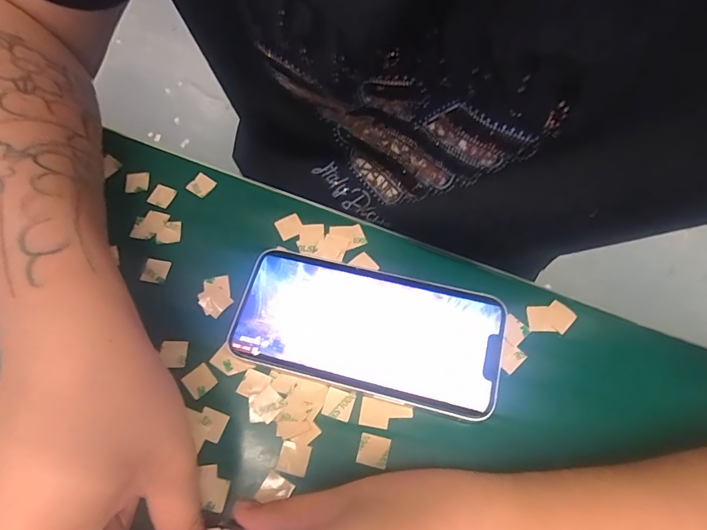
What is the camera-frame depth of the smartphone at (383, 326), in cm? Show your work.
Edges: (241, 300), (500, 365)
Real size across the line of sight ~ 14.9 cm
Apparent size = sqrt((500 - 241)**2 + (365 - 300)**2) = 267 px
Focal length ~ 420 px
Distance = focal length * real size / apparent size = 420 * 14.9 / 267 = 23.4 cm
